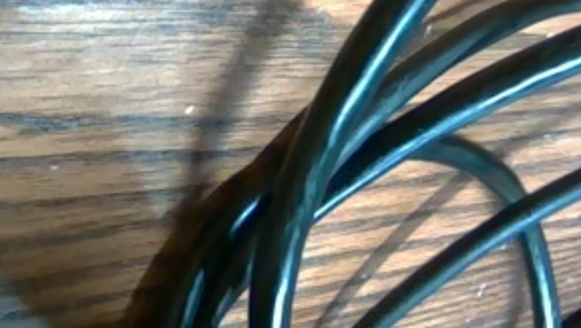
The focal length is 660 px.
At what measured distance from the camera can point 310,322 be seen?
10.8cm

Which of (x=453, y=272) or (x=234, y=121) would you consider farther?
(x=453, y=272)

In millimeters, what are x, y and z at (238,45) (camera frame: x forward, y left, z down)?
(77, 6, -14)

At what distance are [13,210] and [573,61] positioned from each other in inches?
2.97

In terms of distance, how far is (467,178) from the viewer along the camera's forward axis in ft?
0.362

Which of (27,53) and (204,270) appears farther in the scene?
(204,270)

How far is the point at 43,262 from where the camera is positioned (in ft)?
0.253

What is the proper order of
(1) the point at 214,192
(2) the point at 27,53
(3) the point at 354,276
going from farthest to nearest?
(3) the point at 354,276 → (1) the point at 214,192 → (2) the point at 27,53

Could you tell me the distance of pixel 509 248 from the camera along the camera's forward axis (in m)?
0.127

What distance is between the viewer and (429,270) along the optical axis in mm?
113

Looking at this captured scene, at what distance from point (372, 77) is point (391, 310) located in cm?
4.9

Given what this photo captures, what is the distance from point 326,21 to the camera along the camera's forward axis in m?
0.081

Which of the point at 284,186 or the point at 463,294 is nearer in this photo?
the point at 284,186

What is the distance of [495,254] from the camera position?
126 mm

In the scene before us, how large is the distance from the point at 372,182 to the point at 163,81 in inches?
1.52

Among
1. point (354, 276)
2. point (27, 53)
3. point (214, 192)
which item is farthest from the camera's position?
point (354, 276)

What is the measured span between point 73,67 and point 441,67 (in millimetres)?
48

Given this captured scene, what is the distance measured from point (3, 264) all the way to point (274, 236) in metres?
0.033

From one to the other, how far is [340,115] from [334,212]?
2.4 centimetres

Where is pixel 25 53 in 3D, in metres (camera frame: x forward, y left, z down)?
(0.063, 0.027, -0.011)

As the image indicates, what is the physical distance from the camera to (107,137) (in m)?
0.073

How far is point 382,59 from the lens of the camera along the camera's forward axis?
0.076m

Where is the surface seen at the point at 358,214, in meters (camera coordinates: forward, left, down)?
(0.101, -0.010, 0.007)
